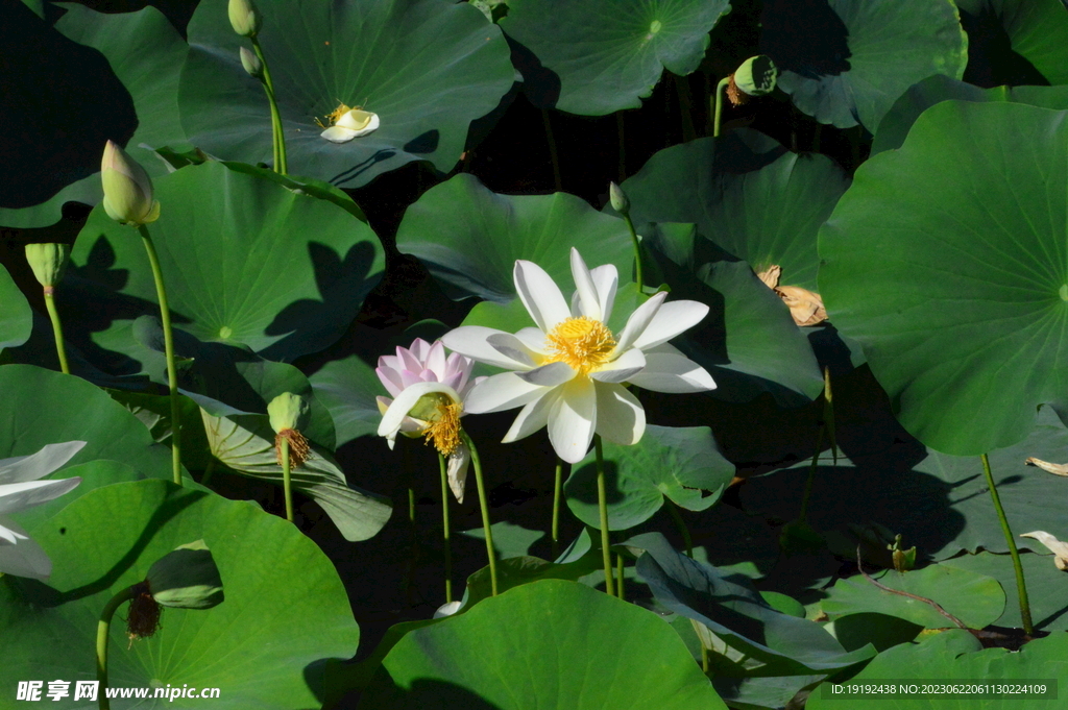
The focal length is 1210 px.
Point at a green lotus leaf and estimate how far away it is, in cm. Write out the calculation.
Location: (545, 657)
Edge pixels: (386, 657), (690, 657)
Span in the image = 690 - 386 = 304 px
Real span ≈ 24.9 cm
Distance from the camera = focal length * real span / span in the image = 1210 * 24.9 / 304 = 99.1 cm
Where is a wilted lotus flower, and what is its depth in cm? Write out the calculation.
Location: (429, 401)
Edge pixels: (409, 348), (462, 499)
Span in the image = sqrt((462 - 409)^2 + (499 - 348)^2) = 160 px
Real span ≈ 14.7 cm
Distance from the camera = focal length * real span / span in the image = 1210 * 14.7 / 160 = 111.2 cm
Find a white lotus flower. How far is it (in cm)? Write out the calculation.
Location: (581, 360)
Edge pixels: (448, 347), (701, 366)
Span in the image = sqrt((701 - 448)^2 + (366 - 347)^2) = 254 px
Real span ≈ 20.6 cm
Distance from the camera = focal length * real span / span in the image = 1210 * 20.6 / 254 = 98.1 cm
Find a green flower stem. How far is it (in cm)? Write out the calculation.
Location: (170, 355)
Edge pixels: (142, 224), (180, 483)
Span in the image = sqrt((180 - 142)^2 + (483 - 224)^2) = 262 px
Real span ≈ 24.1 cm
Distance from the camera = focal length * real span / span in the image = 1210 * 24.1 / 262 = 111.3 cm
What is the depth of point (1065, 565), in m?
1.310
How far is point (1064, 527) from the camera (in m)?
1.379
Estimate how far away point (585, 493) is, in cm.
128.0
